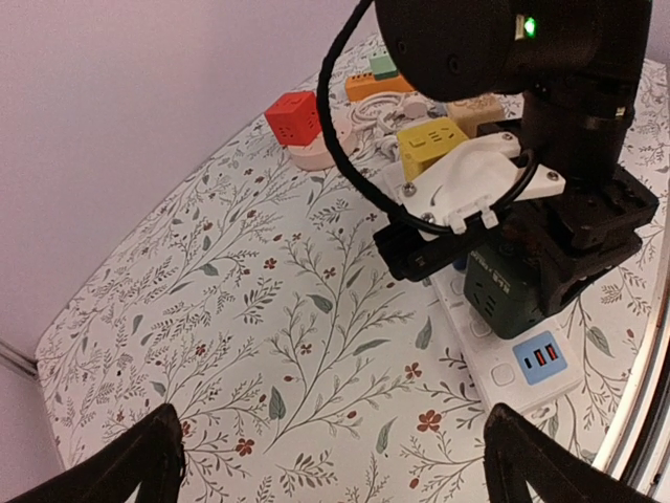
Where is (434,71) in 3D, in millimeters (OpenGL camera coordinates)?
(31, 52, -96)

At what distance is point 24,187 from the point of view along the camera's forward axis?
0.409 meters

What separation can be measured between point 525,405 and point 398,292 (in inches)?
6.28

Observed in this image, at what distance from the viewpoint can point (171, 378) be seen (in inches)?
13.88

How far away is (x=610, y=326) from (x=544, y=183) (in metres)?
0.197

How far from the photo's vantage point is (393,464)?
23.7 centimetres

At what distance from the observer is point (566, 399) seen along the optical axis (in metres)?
0.218

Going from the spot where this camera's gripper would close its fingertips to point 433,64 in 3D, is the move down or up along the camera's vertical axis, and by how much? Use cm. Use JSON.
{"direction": "up", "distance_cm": 10.7}

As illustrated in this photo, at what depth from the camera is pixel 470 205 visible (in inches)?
5.74

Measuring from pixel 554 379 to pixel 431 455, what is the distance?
106mm

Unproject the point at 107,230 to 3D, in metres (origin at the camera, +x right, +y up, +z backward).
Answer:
(-0.394, 0.028, -0.543)

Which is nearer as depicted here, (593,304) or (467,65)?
(467,65)

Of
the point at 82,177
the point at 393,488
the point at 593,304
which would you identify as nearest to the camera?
the point at 393,488

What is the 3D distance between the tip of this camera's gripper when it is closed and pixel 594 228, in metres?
0.131

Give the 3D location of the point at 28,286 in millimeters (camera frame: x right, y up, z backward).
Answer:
(-517, -69, -456)

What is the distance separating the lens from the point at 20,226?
1.379 ft

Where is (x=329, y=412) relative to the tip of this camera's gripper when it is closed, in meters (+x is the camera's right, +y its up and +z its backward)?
(-0.003, -0.088, -0.188)

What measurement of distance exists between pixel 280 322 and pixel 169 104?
0.440 meters

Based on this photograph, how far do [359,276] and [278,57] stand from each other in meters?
0.538

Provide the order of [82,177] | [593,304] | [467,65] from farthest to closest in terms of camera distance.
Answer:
[82,177]
[593,304]
[467,65]

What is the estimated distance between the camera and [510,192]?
0.461 ft

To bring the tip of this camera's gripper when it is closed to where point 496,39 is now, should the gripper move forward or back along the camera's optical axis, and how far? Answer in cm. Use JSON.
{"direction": "back", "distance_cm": 2.2}

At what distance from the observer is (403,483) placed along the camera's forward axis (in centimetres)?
22.4

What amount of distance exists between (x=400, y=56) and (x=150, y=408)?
0.402 metres

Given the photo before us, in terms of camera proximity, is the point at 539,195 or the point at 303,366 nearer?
the point at 539,195

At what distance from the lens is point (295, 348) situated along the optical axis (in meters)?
0.331

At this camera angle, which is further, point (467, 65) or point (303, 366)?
point (303, 366)
